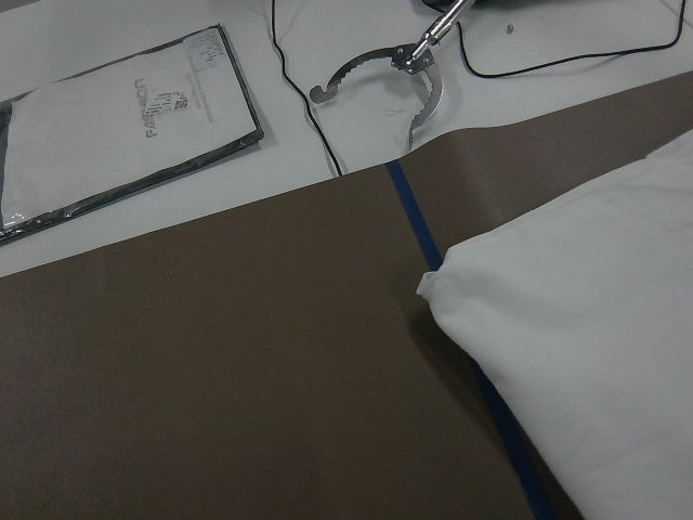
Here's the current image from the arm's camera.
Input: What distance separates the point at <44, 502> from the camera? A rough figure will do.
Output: approximately 29 centimeters
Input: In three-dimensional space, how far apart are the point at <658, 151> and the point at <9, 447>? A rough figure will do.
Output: approximately 47 centimeters
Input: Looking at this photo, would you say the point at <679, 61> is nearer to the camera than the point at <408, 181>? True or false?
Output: false
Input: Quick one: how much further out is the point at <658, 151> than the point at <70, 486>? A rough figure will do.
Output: approximately 6 centimeters
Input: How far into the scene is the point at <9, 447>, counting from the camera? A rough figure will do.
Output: approximately 31 centimeters
